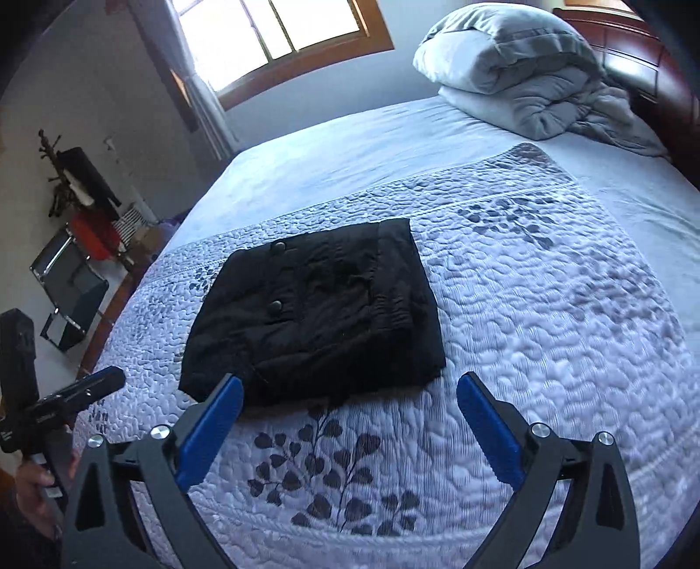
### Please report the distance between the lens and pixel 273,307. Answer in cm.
roughly 29.2 centimeters

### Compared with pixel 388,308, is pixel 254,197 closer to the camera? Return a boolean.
false

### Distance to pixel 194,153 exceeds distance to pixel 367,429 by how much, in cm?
roughly 157.0 centimeters

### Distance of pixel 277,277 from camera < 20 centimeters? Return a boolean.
false

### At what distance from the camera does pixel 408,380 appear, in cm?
roughly 24.6 centimeters

